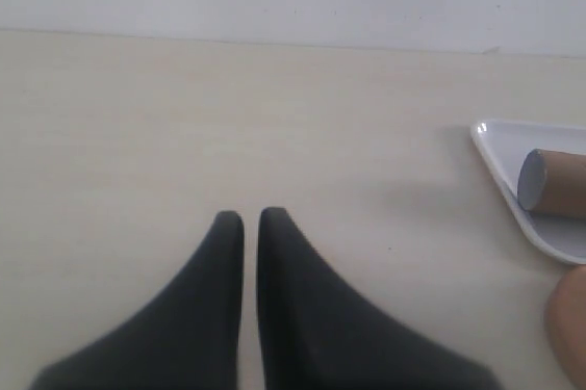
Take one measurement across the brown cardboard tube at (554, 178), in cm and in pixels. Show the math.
True span ≈ 4.7 cm
Opposite edges: (550, 213), (558, 151)
Apparent span = √((558 - 550)² + (213 - 151)²) = 63 px
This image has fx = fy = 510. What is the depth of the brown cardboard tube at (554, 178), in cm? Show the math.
Depth = focal length · true span / apparent span = 510 · 4.7 / 63 = 38.0 cm
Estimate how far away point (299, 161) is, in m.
0.46
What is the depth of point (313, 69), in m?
0.63
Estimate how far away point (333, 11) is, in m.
0.67
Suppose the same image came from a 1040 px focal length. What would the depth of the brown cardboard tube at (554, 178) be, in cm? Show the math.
Depth = focal length · true span / apparent span = 1040 · 4.7 / 63 = 77.6 cm
